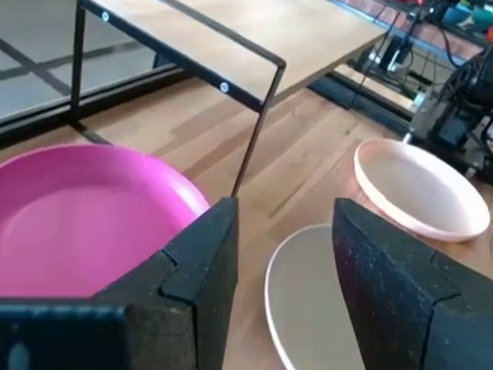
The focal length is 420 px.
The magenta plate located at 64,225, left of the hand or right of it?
left

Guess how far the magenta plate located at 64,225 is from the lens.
342 millimetres

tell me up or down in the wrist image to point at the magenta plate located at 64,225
down

